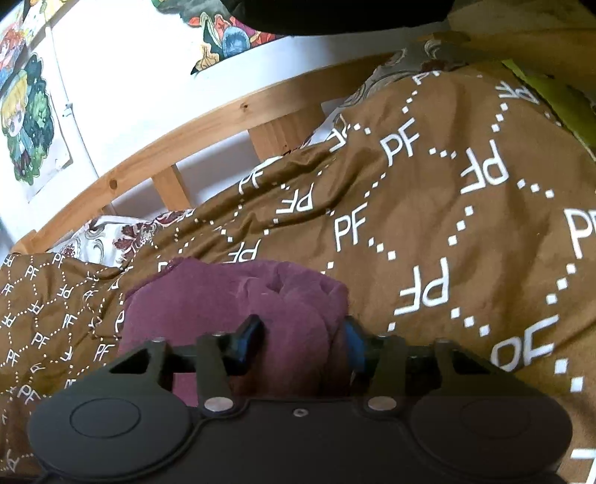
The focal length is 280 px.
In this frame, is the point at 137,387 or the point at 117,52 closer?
the point at 137,387

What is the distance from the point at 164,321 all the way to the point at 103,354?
18.3 cm

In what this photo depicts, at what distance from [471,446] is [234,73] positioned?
536 millimetres

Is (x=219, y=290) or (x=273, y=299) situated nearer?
(x=273, y=299)

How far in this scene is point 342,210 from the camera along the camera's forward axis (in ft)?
0.677

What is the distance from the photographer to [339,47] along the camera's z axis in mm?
379

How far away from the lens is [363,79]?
1.171ft

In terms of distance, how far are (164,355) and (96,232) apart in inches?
20.24

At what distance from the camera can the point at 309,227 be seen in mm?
222

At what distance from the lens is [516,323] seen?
3.32 inches

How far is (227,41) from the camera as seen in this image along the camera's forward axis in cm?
37.1

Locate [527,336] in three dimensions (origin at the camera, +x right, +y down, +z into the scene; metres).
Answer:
(0.083, 0.029, 0.075)

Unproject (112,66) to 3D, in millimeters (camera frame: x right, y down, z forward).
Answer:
(-386, -389, 364)

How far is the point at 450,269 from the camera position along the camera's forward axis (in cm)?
13.1

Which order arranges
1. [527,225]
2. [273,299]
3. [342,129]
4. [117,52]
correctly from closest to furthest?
[527,225], [273,299], [342,129], [117,52]

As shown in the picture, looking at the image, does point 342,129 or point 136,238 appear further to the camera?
point 136,238

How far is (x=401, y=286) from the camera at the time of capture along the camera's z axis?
0.149 metres

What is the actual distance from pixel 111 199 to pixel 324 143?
445 mm

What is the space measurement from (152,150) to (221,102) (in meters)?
0.148

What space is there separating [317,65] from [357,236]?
380 millimetres

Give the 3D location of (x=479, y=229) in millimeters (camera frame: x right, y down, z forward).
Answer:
(93, -15, 125)

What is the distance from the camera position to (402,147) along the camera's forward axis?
7.18 inches

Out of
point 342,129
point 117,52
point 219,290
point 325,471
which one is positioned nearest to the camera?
point 325,471
